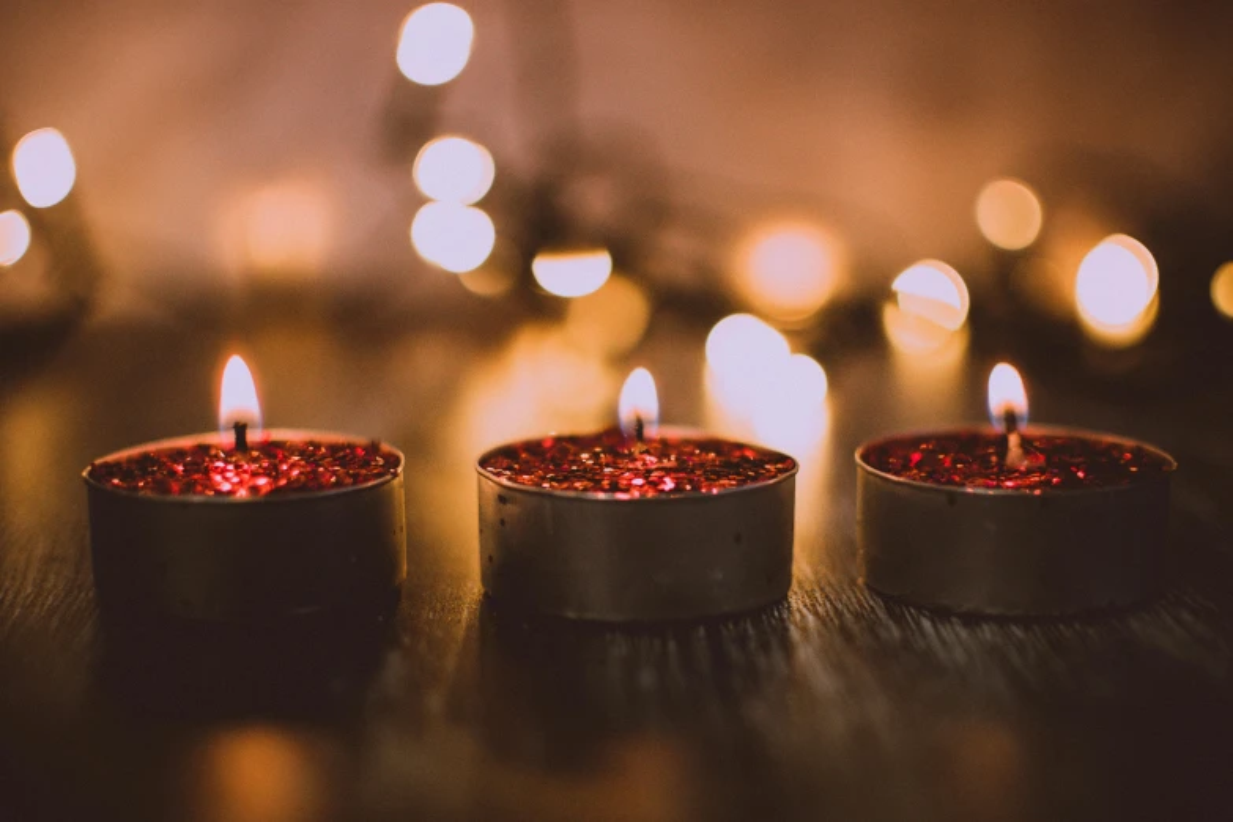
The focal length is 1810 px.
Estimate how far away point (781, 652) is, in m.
0.206
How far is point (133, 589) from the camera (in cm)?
21.7
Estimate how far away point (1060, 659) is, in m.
0.204
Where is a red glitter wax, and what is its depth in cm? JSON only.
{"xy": [635, 465], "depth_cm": 23.1}
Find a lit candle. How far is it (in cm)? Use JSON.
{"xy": [248, 518], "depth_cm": 21.0}
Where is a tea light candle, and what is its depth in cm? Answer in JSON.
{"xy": [636, 520], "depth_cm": 20.9}
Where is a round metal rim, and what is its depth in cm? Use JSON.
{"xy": [243, 498], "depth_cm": 21.0}
